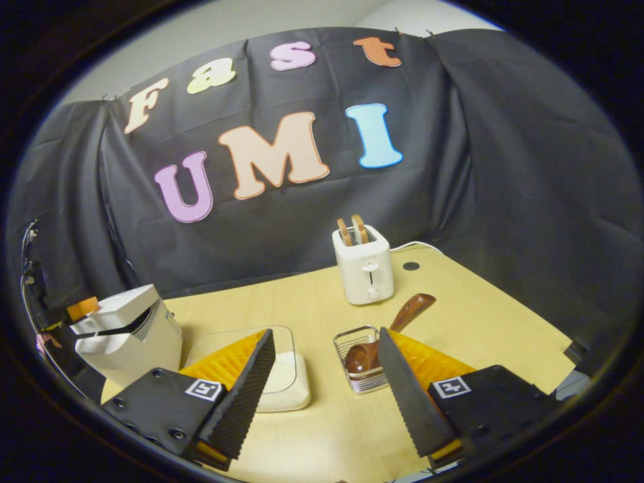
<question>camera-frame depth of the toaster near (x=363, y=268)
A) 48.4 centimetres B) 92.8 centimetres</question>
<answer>A)</answer>
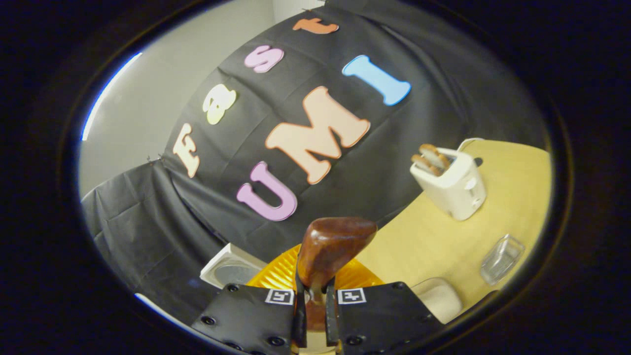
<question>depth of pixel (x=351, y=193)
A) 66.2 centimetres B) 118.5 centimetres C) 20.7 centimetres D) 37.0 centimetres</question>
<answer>A)</answer>
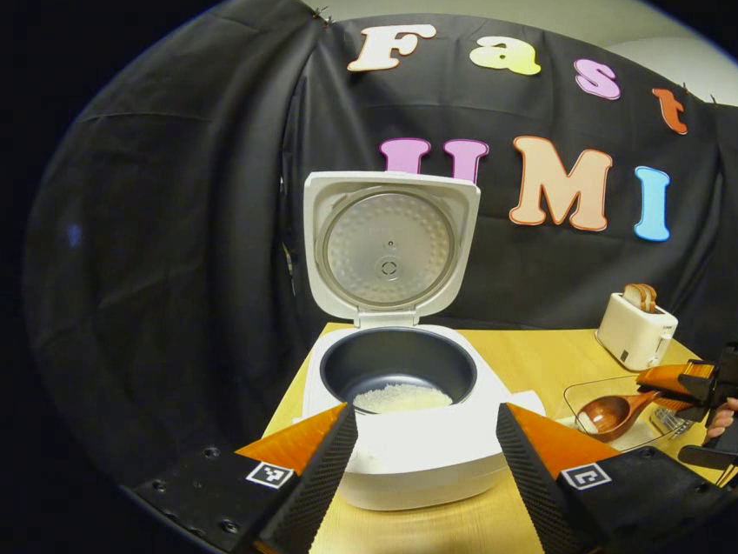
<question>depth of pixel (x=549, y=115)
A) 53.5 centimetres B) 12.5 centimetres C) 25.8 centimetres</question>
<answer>A)</answer>
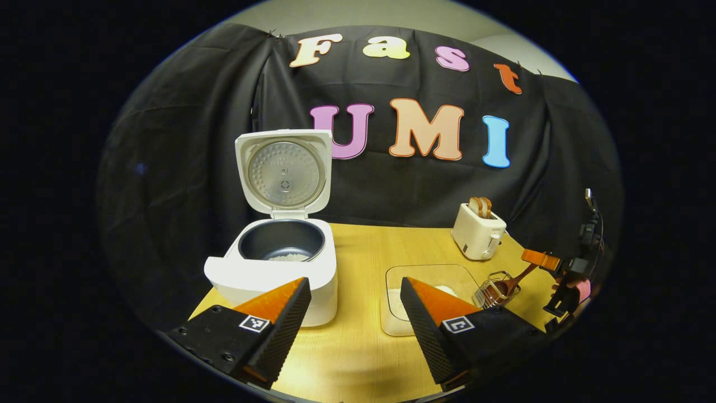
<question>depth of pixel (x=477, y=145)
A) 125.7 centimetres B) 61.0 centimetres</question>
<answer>B)</answer>
